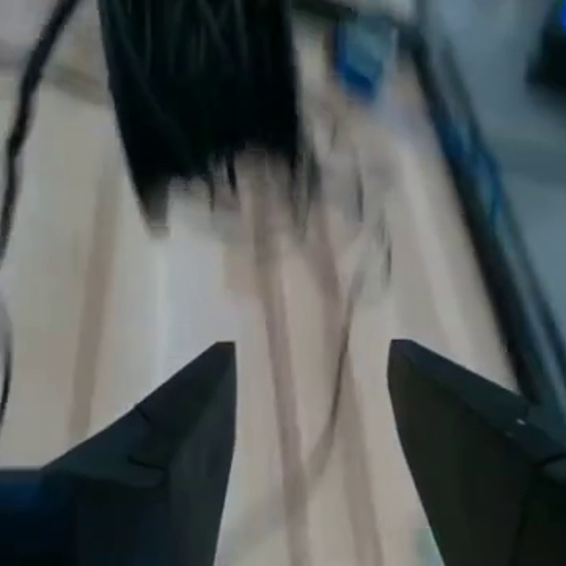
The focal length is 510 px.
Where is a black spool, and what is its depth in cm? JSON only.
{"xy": [197, 52], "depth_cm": 10.3}
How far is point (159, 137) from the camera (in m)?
0.104
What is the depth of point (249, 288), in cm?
34.4
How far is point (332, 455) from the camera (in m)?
0.306
